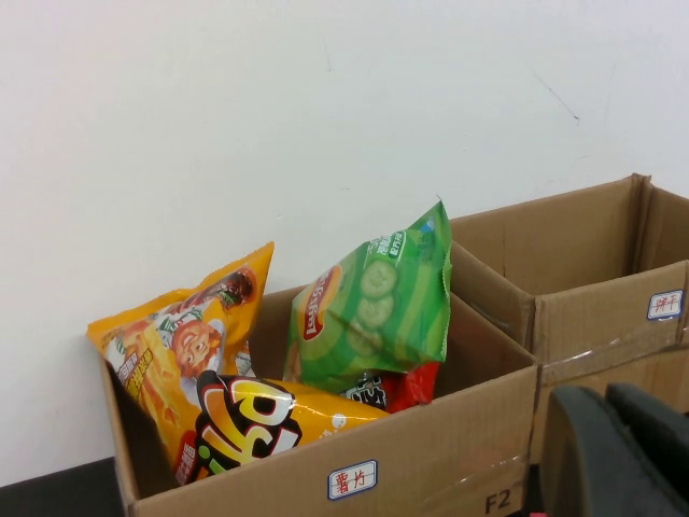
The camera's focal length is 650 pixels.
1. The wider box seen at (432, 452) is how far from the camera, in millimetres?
Somewhere near 479 mm.
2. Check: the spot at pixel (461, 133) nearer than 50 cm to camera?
No.
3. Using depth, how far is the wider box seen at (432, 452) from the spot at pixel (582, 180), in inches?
That's roughly 16.2 in.
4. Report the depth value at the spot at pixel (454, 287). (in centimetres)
Roughly 62.8 cm from the viewpoint.
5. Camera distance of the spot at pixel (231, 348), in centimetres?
That's 48.5 cm.
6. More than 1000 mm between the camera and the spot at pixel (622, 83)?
No.
